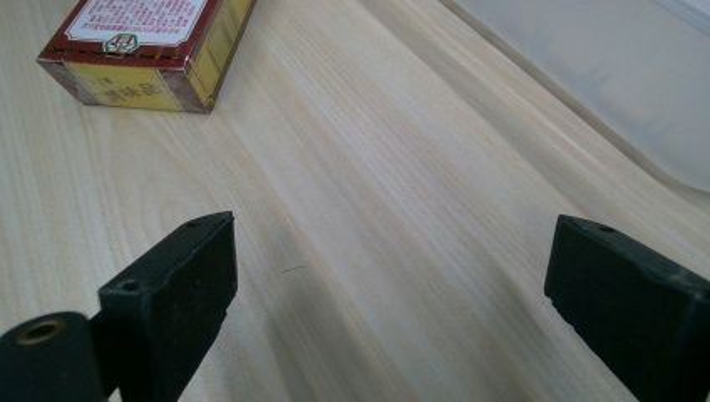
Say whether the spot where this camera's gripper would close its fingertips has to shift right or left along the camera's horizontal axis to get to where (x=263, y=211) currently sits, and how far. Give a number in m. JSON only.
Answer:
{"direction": "left", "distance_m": 0.041}

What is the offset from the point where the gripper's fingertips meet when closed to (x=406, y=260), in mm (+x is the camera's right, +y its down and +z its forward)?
(8, 13, 5)

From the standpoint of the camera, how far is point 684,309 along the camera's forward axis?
0.183ft

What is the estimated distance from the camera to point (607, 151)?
131 mm

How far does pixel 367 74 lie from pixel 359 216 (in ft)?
0.216

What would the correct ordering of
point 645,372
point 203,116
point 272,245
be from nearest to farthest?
point 645,372, point 272,245, point 203,116

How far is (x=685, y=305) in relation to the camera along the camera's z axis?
0.056 m

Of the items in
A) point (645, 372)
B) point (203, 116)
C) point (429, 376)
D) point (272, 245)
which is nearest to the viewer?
point (645, 372)

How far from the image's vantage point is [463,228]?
0.398 feet

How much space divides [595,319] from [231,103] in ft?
0.468

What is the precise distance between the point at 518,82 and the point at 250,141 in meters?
0.110

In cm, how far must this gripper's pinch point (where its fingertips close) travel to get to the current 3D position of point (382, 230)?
1.1

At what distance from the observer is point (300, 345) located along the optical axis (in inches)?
4.25

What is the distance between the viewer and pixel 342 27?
168 millimetres

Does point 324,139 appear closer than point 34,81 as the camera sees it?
Yes

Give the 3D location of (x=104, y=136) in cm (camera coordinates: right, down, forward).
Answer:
(-10.2, -2.6, 14.8)

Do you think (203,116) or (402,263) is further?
(203,116)

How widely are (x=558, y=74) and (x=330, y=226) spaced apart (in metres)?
0.104

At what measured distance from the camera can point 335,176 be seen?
13.3 cm

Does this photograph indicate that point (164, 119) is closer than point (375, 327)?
No

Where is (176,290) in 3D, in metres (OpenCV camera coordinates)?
(-0.030, 0.015, 0.061)

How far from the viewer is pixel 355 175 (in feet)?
0.436

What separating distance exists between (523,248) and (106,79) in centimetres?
16.3

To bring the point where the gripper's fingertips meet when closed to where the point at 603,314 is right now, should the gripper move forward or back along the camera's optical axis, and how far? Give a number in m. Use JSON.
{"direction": "back", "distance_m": 0.041}

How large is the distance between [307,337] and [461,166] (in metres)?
0.078

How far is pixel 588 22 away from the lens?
0.375 feet

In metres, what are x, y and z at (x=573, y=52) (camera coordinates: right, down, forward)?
(0.076, -0.051, 0.125)
